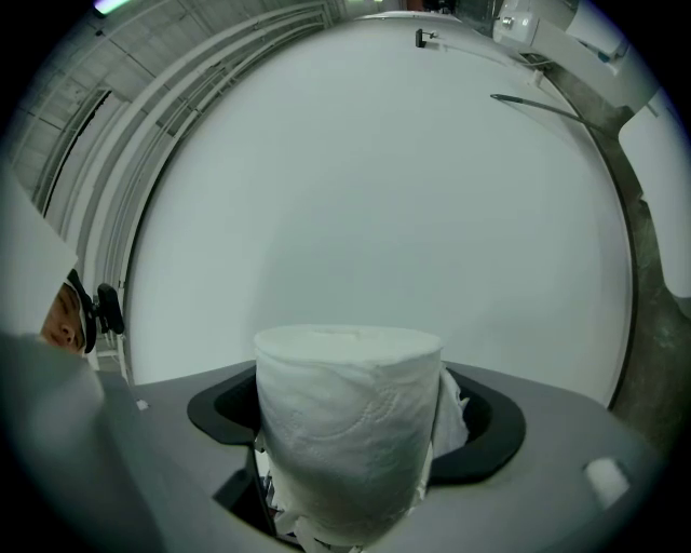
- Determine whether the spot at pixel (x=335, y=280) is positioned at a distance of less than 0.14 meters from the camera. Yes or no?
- no
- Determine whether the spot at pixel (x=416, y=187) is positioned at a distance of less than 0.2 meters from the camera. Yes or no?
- no
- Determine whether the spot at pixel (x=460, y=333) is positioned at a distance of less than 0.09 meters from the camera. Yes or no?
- no
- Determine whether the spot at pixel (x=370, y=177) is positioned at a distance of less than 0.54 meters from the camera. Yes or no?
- yes
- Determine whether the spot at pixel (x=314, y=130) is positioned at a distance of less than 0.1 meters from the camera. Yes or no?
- no
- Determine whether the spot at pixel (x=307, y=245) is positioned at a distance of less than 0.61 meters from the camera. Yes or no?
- yes
